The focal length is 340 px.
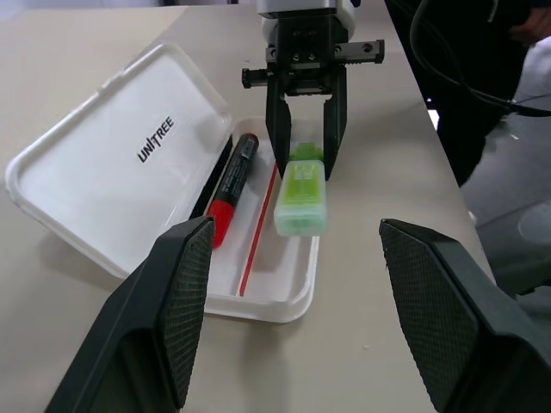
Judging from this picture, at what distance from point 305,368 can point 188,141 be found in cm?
15.2

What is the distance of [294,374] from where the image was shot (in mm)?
162

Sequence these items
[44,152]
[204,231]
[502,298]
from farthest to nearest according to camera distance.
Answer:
[44,152] > [204,231] > [502,298]

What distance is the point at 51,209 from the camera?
5.43 inches

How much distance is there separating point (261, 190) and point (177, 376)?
0.658 feet

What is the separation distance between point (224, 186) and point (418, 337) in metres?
0.18

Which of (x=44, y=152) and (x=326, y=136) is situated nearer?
(x=44, y=152)

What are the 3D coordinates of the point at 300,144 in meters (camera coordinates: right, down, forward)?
(0.019, -0.047, 0.246)

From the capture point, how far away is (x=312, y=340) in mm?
173

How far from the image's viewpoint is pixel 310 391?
15.5 centimetres

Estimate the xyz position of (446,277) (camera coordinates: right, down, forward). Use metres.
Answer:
(0.033, 0.013, 0.065)

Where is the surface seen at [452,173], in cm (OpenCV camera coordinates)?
(14.3, -2.9, 27.1)

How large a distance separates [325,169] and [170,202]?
101 mm

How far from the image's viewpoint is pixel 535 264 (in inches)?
11.91

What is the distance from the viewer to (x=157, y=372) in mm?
62

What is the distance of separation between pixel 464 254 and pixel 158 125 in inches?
7.29

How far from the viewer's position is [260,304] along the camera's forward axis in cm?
18.4

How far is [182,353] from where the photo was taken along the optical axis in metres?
0.07

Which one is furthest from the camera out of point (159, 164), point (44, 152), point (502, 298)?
point (159, 164)

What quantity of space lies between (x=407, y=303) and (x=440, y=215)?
0.17 metres

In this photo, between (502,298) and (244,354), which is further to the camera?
(244,354)

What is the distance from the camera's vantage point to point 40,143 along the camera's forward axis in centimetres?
14.1

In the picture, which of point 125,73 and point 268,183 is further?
point 268,183
